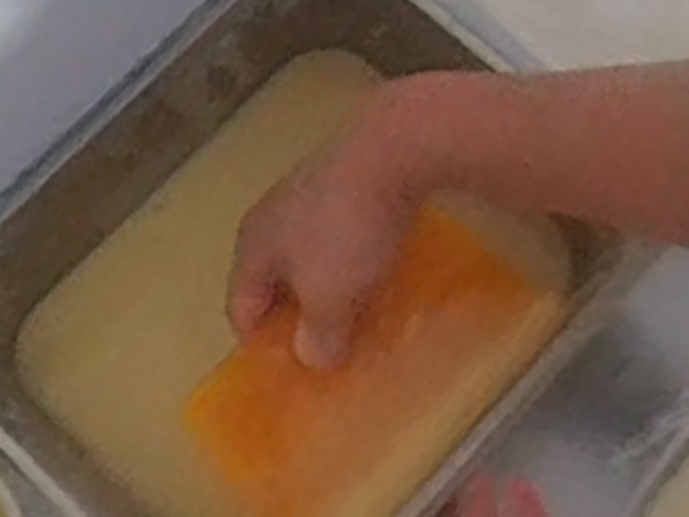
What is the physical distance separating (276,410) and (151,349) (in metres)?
0.156

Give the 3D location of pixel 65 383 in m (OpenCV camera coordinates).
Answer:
(-0.164, 0.073, 0.672)

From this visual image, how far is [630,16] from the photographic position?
65.4cm

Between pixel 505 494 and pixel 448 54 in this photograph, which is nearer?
pixel 505 494

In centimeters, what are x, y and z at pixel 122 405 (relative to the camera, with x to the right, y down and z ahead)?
(-13.3, 8.8, 68.7)

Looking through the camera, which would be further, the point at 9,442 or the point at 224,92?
the point at 224,92

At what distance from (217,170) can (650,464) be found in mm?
305

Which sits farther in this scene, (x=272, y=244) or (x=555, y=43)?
(x=555, y=43)

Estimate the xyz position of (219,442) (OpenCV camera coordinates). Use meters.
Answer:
(-0.063, 0.092, 0.573)

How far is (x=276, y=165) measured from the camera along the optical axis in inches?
27.59

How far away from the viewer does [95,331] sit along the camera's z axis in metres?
0.685

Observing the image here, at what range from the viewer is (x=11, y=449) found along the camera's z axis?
549mm

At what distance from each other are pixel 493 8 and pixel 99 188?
0.246 meters

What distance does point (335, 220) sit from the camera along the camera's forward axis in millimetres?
499

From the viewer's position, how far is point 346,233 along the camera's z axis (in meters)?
0.500

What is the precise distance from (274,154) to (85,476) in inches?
8.89

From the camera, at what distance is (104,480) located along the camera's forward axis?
1.951 ft

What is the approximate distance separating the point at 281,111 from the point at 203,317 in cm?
13.8

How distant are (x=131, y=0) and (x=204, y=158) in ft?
0.385

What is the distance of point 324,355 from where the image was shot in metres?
0.558

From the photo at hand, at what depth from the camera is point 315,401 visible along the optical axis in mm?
566
